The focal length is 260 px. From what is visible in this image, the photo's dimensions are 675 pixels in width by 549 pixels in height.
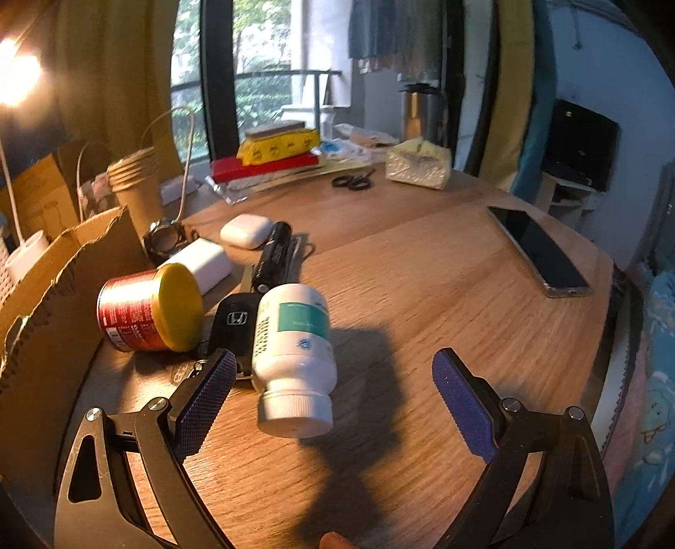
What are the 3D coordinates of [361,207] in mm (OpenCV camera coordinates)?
(34, -84, 312)

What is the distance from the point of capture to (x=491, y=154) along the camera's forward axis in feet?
2.57

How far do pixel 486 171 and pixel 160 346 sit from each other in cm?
109.1

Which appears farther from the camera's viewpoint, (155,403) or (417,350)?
(417,350)

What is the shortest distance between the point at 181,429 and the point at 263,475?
6.4 cm

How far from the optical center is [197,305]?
16.2 centimetres

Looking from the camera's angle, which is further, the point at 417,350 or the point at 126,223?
the point at 126,223

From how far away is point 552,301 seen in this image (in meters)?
0.17

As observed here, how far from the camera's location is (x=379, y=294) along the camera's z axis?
19.5 cm

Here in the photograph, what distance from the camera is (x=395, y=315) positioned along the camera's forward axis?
17.8 centimetres

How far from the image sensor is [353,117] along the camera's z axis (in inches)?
76.36

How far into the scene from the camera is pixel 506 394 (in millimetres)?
121

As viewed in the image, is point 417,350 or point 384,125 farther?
point 384,125

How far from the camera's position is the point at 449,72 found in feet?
2.19

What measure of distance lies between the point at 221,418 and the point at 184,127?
8.968ft

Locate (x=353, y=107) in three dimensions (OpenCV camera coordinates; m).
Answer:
(0.165, -1.432, 1.881)

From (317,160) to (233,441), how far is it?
416 millimetres
